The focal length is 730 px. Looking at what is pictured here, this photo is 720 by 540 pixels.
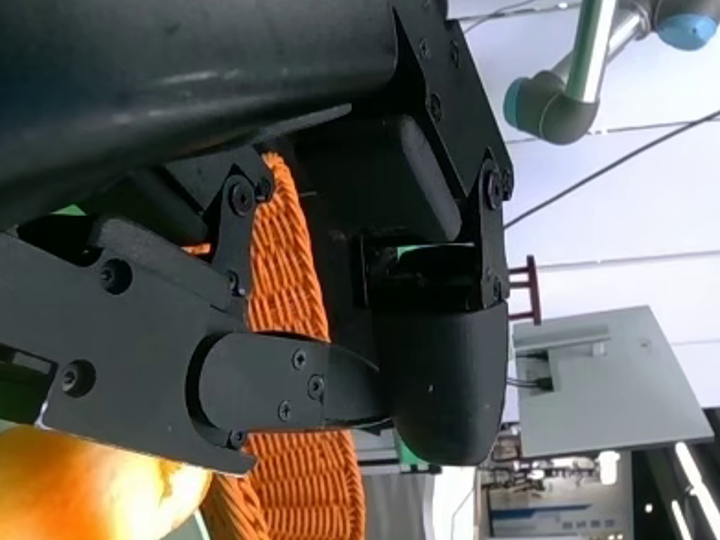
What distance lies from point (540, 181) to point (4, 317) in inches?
84.56

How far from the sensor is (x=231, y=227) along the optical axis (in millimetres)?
118

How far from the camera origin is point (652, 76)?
6.359 feet

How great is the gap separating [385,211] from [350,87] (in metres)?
0.034

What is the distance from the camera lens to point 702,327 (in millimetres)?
2317

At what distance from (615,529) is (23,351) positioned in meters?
5.910

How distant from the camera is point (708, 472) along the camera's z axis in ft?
18.090

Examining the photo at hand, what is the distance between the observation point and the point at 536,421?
1451 mm

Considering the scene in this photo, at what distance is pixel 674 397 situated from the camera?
1.412m

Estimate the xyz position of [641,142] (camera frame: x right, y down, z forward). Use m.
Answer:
(0.820, -0.370, 2.043)

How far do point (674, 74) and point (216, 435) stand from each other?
2.100m

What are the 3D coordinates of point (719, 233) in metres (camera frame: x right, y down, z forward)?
(1.104, -0.113, 2.133)

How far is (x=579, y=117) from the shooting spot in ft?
4.887

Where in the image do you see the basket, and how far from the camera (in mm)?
(295,516), 517 mm

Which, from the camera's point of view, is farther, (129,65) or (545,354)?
(545,354)

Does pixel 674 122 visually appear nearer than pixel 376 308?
No

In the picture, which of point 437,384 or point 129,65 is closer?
point 129,65

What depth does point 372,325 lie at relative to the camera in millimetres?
139
